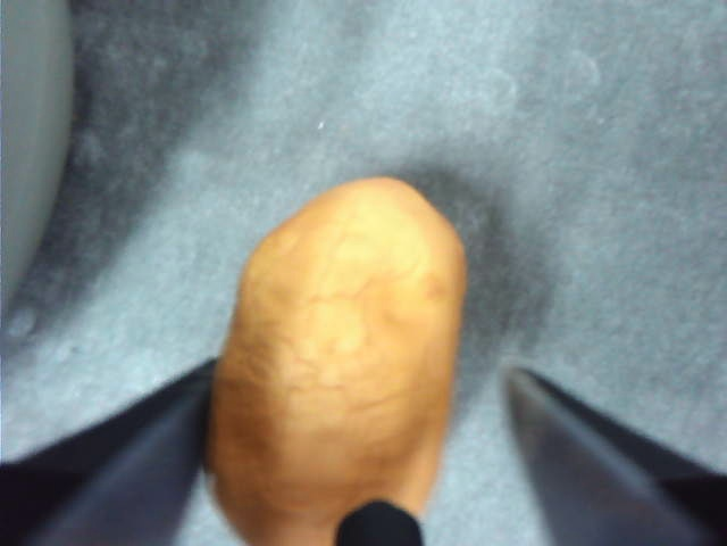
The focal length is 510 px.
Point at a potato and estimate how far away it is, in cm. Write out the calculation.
Location: (339, 353)
Edges: (223, 348), (452, 379)
Size in pixels = sqrt((452 - 223)^2 + (379 - 348)^2) = 231 px
Actual size: about 5.0 cm
Depth = focal length * actual size / size in pixels = 510 * 5.0 / 231 = 11.0 cm
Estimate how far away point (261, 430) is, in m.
0.102
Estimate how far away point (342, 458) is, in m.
0.101
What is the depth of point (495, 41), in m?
0.155
